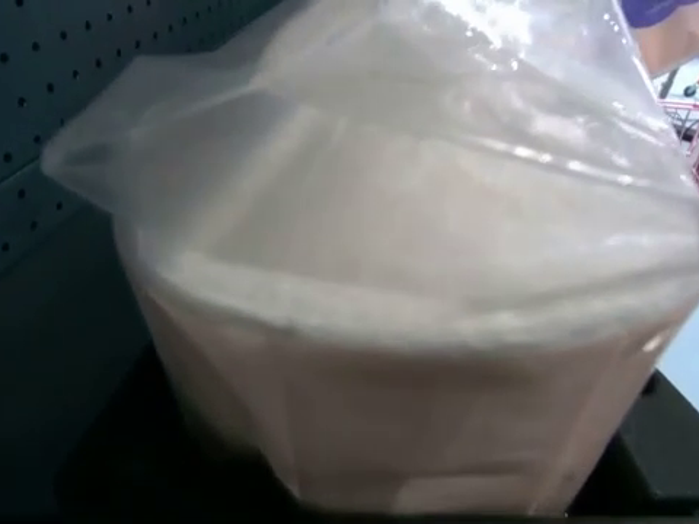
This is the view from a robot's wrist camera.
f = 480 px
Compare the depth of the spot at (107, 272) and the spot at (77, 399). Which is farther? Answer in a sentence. Comparing the spot at (107, 272) with the spot at (77, 399), the object at greater depth is the spot at (107, 272).
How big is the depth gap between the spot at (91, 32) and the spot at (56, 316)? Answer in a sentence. Taking the spot at (56, 316) as the reference, the spot at (91, 32) is farther away by 5.3 centimeters.
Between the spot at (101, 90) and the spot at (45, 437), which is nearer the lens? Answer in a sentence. Weighing the spot at (45, 437) against the spot at (101, 90) for camera distance, the nearer is the spot at (45, 437).
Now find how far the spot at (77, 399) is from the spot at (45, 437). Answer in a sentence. In the real scene, the spot at (45, 437) and the spot at (77, 399) are separated by 2.2 centimeters, point to point.
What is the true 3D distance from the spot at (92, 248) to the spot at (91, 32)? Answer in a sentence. Measured point to point, the spot at (92, 248) and the spot at (91, 32) are 15.3 centimeters apart.
